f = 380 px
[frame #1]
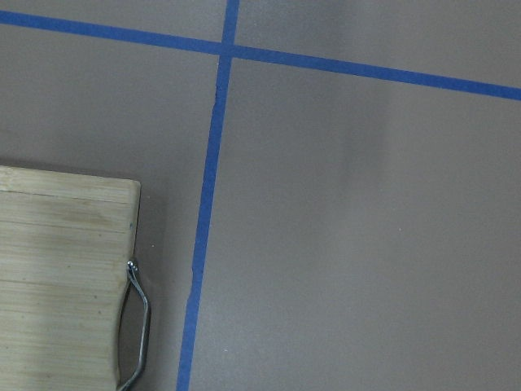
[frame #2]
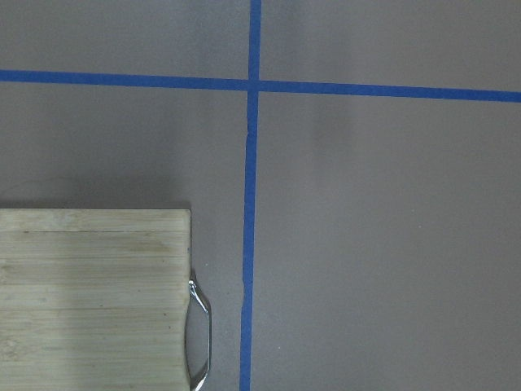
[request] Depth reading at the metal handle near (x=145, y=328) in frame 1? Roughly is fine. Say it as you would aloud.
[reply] Three hundred nine millimetres.
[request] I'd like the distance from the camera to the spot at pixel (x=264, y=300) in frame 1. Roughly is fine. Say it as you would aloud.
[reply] Three hundred eighteen millimetres.
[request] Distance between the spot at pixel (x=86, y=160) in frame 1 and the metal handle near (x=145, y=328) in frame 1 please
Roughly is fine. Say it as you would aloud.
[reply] One hundred forty-six millimetres.
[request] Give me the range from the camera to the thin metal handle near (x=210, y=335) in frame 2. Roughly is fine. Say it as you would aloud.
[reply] Three hundred fifty-seven millimetres.
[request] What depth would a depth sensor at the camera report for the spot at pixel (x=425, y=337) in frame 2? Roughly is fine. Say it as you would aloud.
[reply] Three hundred seventy-four millimetres.
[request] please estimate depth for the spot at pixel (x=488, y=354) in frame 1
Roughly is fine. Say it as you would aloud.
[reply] Three hundred thirty-two millimetres.
